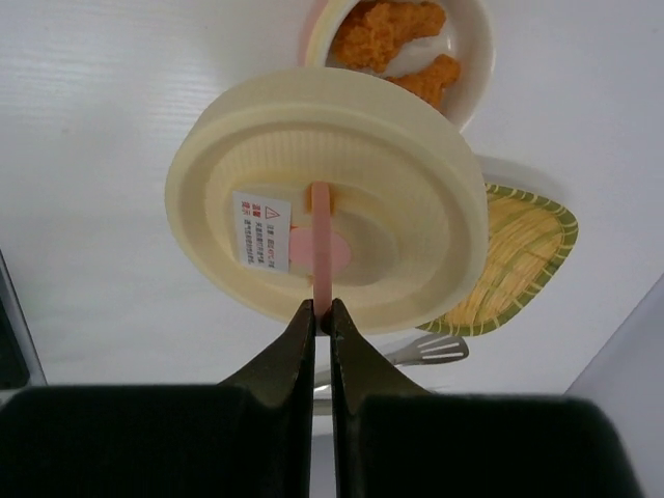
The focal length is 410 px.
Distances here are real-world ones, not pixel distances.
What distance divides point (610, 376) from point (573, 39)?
19.71 inches

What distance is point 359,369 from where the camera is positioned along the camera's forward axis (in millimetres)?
86

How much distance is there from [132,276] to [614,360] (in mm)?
641

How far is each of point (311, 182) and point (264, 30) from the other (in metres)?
0.17

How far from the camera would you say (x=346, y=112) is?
114 mm

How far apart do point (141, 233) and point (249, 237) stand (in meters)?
0.20

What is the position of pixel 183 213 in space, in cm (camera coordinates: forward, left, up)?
(14.7, 5.4, 1.4)

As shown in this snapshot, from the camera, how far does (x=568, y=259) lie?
0.45 metres

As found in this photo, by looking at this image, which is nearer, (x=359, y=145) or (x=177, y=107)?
(x=359, y=145)

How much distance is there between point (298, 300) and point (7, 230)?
24.8 centimetres

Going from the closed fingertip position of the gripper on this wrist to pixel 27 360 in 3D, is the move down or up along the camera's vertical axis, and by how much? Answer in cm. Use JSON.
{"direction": "down", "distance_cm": 7.8}

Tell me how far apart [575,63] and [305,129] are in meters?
0.29

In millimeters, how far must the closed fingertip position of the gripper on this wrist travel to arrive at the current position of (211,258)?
53

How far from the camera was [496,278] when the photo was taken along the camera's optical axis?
425 millimetres

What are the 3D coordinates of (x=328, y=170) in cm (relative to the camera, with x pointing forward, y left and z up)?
(13.3, 0.1, 2.7)

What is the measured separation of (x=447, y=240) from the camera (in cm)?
15.1

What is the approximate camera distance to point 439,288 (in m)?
0.17

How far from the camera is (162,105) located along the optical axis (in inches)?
10.41

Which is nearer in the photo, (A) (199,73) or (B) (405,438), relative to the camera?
(B) (405,438)

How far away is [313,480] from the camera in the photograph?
0.54 m

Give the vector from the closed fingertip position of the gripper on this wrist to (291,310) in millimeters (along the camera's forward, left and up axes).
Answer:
(34, 15, -6)

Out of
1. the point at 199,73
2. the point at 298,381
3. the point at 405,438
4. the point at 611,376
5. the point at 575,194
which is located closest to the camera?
the point at 405,438

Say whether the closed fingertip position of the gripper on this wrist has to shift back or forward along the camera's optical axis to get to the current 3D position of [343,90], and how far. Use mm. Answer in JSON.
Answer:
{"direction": "back", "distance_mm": 31}

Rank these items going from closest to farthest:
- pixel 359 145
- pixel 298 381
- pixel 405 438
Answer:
pixel 405 438 < pixel 298 381 < pixel 359 145

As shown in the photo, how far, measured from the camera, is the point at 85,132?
26.4 centimetres

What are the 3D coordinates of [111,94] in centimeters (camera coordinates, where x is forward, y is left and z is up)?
(25.4, 13.9, 9.9)

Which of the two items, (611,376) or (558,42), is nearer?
(558,42)
